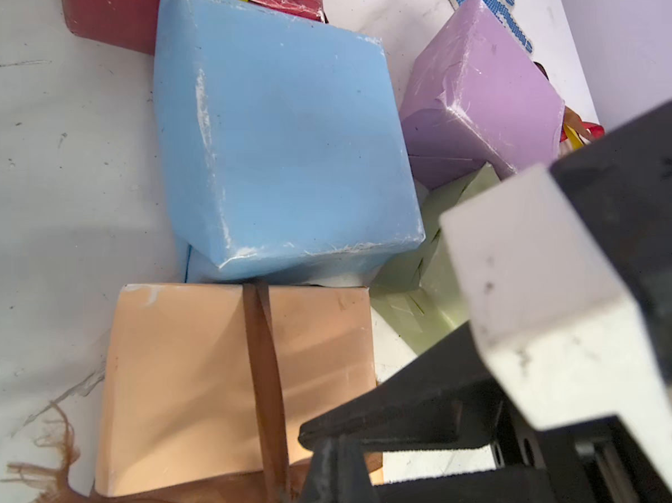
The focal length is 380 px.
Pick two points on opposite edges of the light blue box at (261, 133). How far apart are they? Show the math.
Actual span ≈ 14.1 cm
Edges: (157, 131), (403, 138)
Span in pixels = √((403 − 157)² + (138 − 131)²) = 246 px
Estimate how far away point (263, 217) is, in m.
0.178
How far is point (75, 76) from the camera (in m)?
0.218
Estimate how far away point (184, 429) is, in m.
0.153
